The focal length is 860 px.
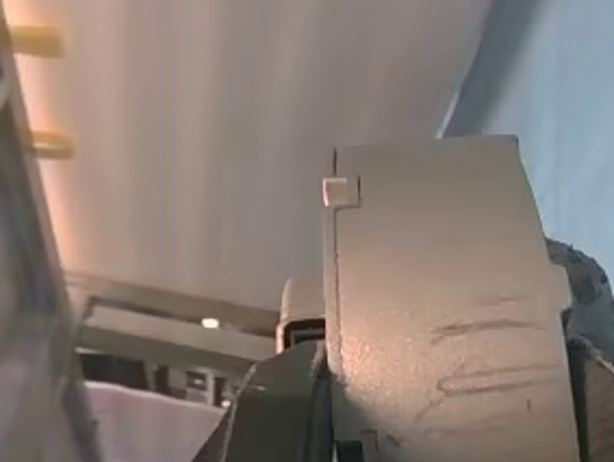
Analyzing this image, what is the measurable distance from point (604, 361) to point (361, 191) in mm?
36

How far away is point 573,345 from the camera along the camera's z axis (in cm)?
8.8

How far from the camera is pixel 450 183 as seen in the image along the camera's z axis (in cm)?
10.3

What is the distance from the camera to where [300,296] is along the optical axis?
0.110 metres

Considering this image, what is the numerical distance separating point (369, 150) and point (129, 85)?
0.851m

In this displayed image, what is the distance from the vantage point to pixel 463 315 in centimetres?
8.9

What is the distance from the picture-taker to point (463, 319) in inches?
3.50

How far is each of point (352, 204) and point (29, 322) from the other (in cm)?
92.2

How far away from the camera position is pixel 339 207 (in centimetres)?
10.1

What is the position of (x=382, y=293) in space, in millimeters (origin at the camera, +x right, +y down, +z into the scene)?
(8, 7, 92)

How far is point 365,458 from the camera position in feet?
0.271

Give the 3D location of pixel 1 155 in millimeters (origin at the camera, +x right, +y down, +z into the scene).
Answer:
(-283, -70, 809)

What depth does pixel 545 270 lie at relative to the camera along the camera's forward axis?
9.2 cm

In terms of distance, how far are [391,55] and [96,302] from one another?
50.3cm

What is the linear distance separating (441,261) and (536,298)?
11mm

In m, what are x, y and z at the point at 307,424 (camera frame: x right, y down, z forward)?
(0.000, 0.017, 0.074)

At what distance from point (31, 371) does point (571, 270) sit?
95.8 cm

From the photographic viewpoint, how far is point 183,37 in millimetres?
870
